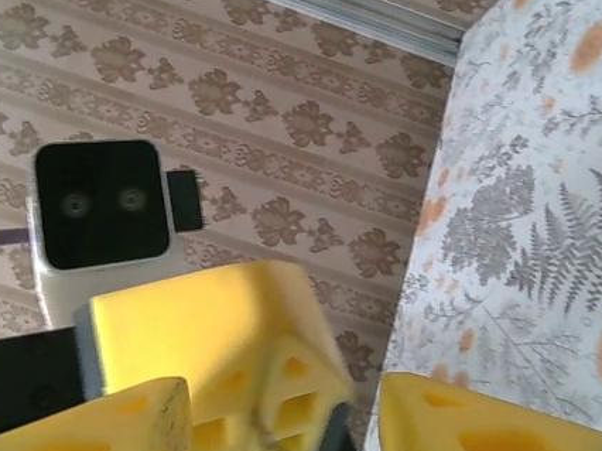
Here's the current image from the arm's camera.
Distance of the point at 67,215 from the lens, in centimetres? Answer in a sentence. In camera coordinates, the point at 67,215 has a depth of 16.9cm.
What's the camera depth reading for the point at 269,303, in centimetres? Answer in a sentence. The z-distance from the camera to the point at 269,303 is 10.0cm.
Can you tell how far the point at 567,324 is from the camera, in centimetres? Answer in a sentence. The image puts the point at 567,324 at a depth of 35.6cm.
